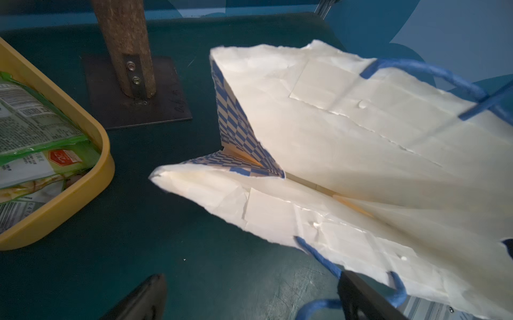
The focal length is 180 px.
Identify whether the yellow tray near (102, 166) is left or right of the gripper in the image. Left for the yellow tray near (102, 166).
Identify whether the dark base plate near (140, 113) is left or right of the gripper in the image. Left for the dark base plate near (140, 113).
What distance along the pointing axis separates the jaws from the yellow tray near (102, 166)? Roughly 4.4 inches.
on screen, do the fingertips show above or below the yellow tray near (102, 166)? In the picture, the fingertips are below the yellow tray near (102, 166).
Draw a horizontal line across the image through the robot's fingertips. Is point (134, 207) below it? No.
